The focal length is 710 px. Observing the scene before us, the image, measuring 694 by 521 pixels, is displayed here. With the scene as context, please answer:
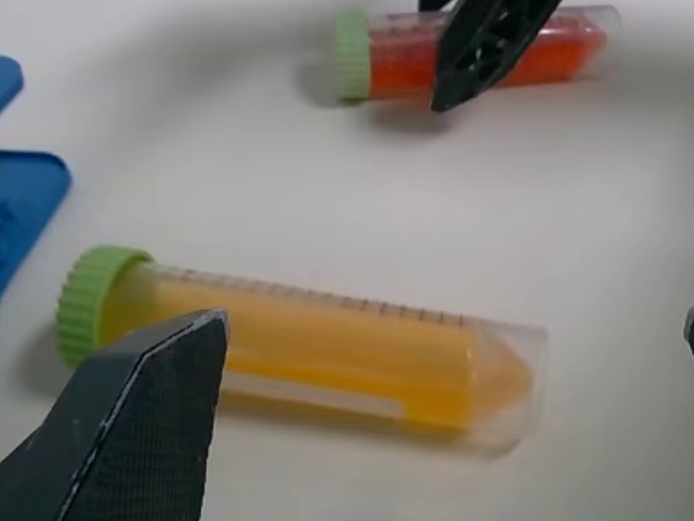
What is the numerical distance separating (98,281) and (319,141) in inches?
4.41

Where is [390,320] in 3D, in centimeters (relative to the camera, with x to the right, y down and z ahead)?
(1.1, 1.5, 17.6)

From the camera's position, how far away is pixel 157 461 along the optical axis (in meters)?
0.076

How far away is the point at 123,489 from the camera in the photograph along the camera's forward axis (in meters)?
0.068

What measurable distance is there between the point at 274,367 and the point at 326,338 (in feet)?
0.046

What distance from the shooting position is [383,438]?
0.174 meters

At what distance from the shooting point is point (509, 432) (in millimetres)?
174

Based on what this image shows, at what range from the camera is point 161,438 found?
78 millimetres

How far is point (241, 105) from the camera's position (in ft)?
0.921

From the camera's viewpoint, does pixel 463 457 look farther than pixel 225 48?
No

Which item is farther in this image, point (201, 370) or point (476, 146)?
point (476, 146)

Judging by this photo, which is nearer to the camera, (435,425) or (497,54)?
(435,425)

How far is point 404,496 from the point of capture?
0.534ft

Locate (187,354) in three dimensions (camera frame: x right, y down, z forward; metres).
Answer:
(-0.020, 0.012, 0.088)

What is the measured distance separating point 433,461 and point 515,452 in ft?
0.067

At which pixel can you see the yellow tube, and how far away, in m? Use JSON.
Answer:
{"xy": [303, 351], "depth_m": 0.172}

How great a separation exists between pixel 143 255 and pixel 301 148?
9.0cm

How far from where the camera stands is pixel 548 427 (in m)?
0.175
